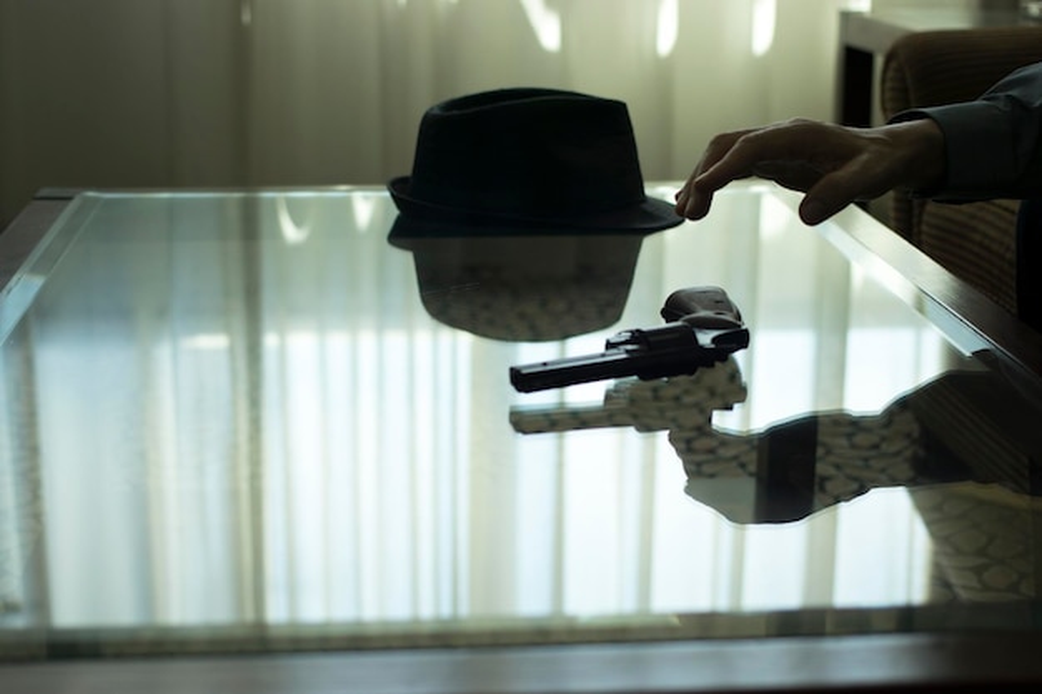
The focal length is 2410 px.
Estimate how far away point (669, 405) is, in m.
1.70
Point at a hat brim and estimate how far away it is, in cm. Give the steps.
Position in the image: (528, 223)
Edges: (398, 210), (681, 220)
Size in pixels = √((681 − 398)² + (220 − 210)²) = 283 px
Real size ≈ 27.1 cm
Distance from the camera = focal length × real size / size in pixels = 2410 × 27.1 / 283 = 230.8 cm
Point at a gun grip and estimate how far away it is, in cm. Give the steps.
Position in the image: (703, 308)
Edges: (666, 303), (741, 315)
Size in pixels = √((741 − 666)² + (315 − 303)²) = 76 px
Real size ≈ 6.0 cm
Distance from the camera = focal length × real size / size in pixels = 2410 × 6.0 / 76 = 190.3 cm
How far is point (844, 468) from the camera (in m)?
1.57
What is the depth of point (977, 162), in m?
1.89
